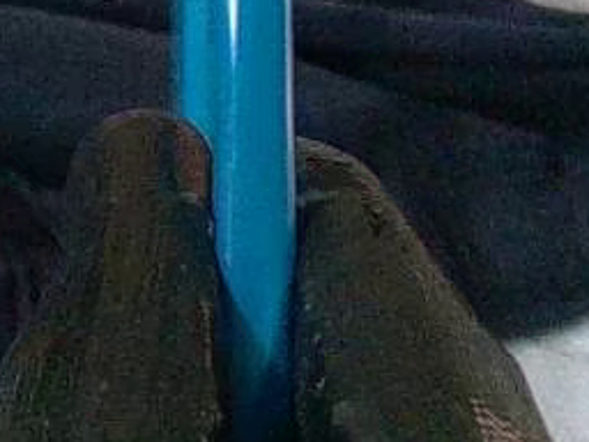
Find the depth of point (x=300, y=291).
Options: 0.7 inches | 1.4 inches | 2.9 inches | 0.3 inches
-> 2.9 inches
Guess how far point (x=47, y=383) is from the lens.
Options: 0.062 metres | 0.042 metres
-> 0.062 metres
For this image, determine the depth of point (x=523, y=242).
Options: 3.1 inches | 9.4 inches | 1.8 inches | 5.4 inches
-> 9.4 inches
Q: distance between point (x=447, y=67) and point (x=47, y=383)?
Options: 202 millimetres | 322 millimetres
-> 202 millimetres
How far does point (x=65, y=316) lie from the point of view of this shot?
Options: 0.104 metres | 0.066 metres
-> 0.066 metres
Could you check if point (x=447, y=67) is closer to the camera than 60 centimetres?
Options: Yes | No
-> Yes
